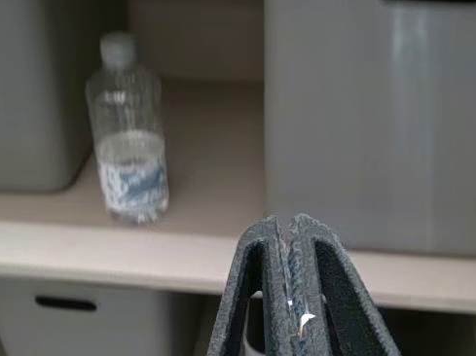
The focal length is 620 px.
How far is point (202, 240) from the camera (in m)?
0.643
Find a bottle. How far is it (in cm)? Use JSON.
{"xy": [126, 89], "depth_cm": 57.0}
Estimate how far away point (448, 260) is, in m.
0.615
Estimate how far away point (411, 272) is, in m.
0.604
